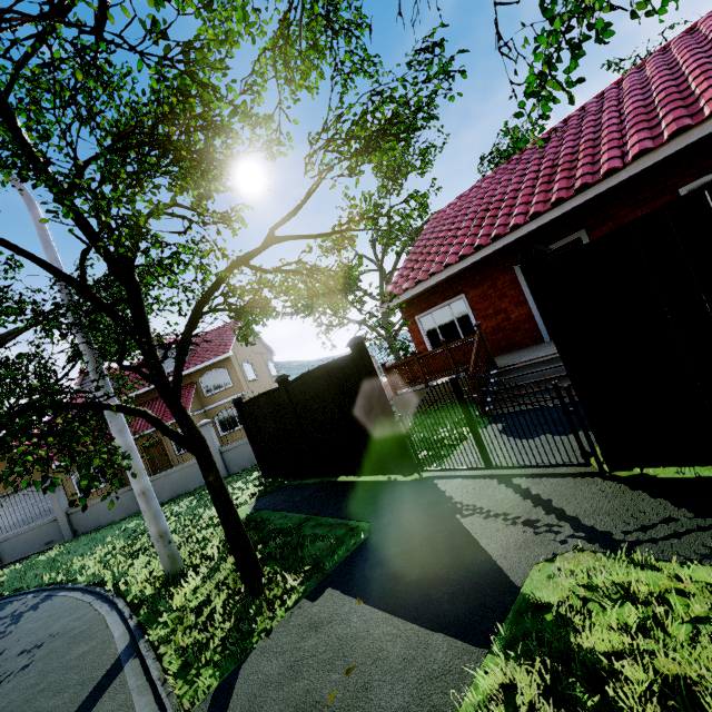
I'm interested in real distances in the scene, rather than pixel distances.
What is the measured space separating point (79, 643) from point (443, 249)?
11843 millimetres

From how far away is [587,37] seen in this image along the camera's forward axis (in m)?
4.10

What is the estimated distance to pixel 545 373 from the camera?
726 centimetres

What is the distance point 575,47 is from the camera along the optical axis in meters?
4.04

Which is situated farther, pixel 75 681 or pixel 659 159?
pixel 659 159

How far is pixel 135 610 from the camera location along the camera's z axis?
19.4 ft

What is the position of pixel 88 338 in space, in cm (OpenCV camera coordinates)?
(-481, -31, 641)

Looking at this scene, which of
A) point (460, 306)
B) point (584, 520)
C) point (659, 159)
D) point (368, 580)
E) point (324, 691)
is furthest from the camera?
point (460, 306)

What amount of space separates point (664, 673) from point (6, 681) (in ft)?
26.8

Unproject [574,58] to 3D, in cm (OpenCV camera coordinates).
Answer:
(237, -322, 386)

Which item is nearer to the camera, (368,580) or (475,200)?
(368,580)

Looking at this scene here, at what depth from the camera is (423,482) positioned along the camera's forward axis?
590 centimetres

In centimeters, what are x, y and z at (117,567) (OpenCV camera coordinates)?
(-522, 463, 778)

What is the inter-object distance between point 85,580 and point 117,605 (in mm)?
3585

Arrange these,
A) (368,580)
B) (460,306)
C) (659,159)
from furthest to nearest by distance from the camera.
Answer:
(460,306) → (659,159) → (368,580)

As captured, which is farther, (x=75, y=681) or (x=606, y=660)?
(x=75, y=681)

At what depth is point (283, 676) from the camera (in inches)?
124

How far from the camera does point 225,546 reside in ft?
21.5

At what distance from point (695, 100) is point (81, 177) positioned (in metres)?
9.87

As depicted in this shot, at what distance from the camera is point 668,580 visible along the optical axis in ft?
8.21

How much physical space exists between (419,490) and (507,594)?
271 centimetres

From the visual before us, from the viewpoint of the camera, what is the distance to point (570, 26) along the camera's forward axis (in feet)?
13.0

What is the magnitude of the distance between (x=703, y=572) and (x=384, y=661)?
234 centimetres
